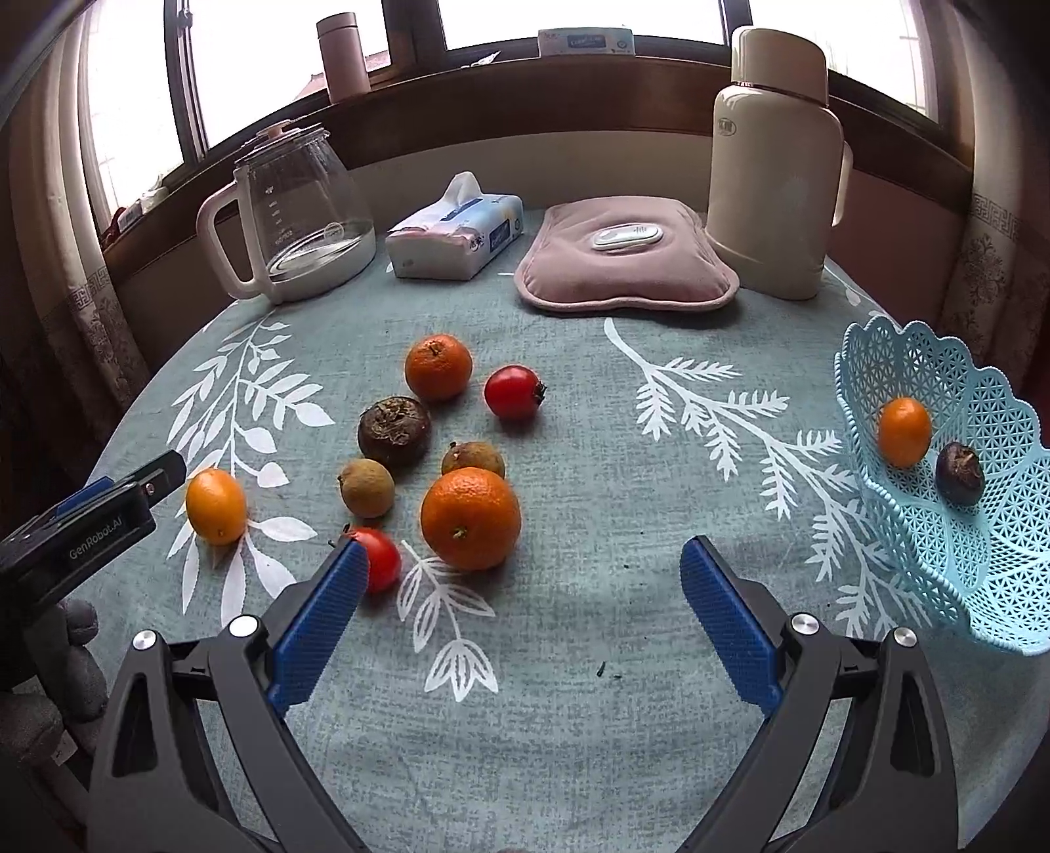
Operator: How wide does the hand have to open to take the big orange in cm?
Robot: 3.9
Operator: Give the 3D distance separating the tablecloth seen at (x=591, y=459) and the big orange seen at (x=471, y=518). I need it in cm.
Robot: 7.4
Operator: What's the range from the camera to the dark brown fruit in cm?
Robot: 19.5
